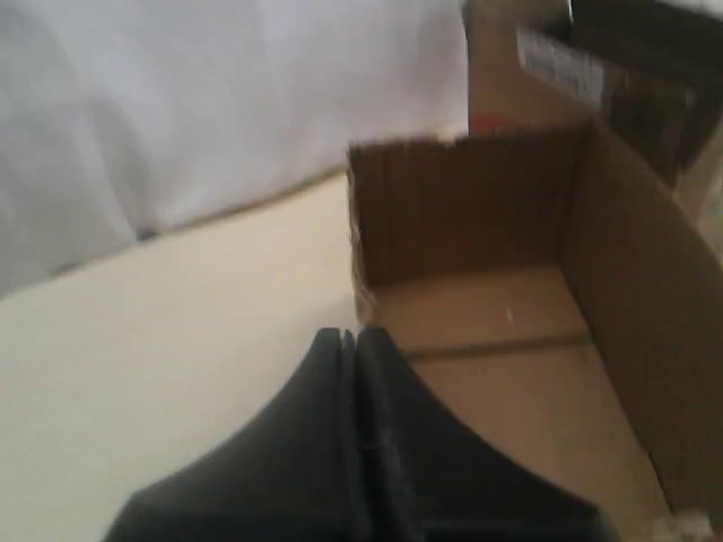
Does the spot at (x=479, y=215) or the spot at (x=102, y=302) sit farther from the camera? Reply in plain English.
I think the spot at (x=102, y=302).
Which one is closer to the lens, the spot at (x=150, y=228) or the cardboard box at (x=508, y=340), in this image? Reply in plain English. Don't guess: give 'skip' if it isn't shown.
That would be the cardboard box at (x=508, y=340).
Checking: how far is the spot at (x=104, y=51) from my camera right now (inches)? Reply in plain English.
Around 21.6in.
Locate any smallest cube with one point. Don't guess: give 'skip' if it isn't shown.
skip
